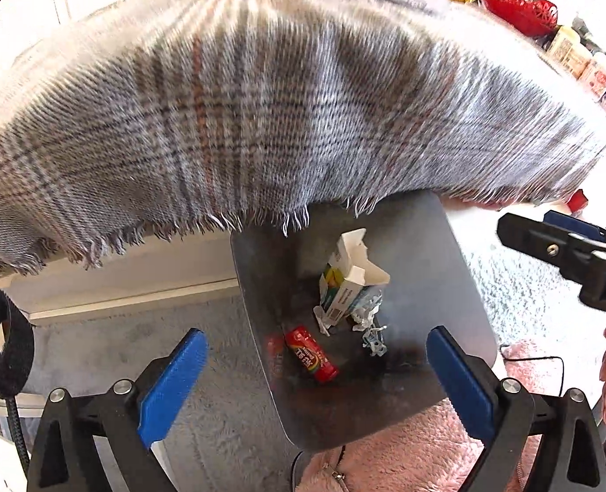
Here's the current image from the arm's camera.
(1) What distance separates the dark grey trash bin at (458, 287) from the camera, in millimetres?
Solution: 206 mm.
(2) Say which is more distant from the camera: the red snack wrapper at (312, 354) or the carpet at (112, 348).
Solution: The carpet.
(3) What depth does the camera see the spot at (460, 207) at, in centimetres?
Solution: 44.3 cm.
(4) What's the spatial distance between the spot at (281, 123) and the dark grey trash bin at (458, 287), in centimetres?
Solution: 19.4 cm.
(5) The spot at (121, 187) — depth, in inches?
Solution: 5.0 in.
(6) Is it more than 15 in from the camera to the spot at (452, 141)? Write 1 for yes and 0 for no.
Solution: 0
